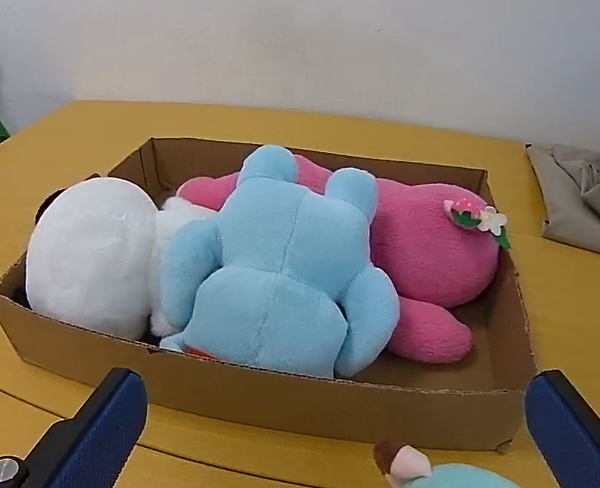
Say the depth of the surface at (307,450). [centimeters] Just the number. 31.4
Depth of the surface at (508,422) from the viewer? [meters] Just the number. 0.280
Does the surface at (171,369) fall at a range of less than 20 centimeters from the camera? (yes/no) no
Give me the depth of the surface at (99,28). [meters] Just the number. 0.909
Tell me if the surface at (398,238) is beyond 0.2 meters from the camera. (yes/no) yes
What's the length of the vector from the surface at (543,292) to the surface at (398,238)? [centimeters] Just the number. 21.2
